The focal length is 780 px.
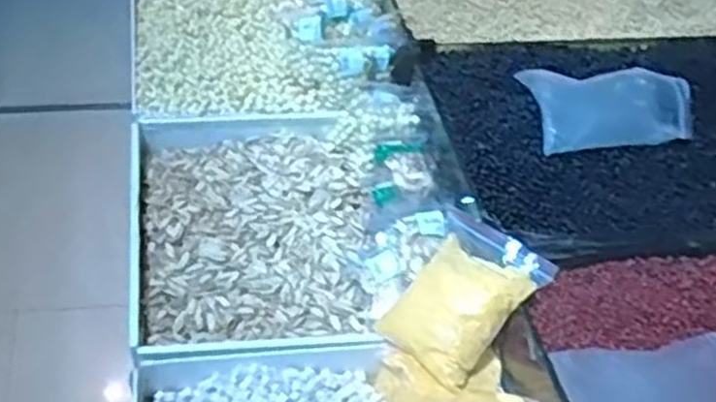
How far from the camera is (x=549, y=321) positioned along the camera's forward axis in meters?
0.855

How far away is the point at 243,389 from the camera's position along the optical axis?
849 millimetres

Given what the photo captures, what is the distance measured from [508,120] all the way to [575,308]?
0.269 m

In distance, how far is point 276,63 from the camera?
1.218 metres

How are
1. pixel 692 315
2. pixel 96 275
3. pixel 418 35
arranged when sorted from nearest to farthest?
1. pixel 692 315
2. pixel 418 35
3. pixel 96 275

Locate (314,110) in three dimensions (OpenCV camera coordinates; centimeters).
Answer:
(-6.8, -13.5, 117.6)

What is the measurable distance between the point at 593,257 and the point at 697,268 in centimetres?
11.5

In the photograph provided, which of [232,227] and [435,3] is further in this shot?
[435,3]

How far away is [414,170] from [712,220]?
348 mm

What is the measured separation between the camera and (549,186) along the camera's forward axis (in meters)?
0.957

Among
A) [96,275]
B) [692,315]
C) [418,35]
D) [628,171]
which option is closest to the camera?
[692,315]

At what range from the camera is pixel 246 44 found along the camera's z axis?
1263mm

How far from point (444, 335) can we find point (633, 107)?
0.395 metres

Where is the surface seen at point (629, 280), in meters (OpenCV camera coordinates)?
(0.298, 0.090, 0.906)

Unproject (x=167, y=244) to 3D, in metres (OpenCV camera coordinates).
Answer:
(-0.250, 0.057, 0.990)

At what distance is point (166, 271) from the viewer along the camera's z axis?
0.966 m

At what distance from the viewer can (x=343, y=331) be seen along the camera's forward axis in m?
0.919

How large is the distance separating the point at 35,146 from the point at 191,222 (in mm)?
1205

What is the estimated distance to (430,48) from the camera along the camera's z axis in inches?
45.20

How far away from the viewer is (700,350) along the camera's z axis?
823mm

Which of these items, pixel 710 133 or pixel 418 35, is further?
pixel 418 35

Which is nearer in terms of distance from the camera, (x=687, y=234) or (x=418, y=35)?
(x=687, y=234)

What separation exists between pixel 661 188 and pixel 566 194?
0.119 metres
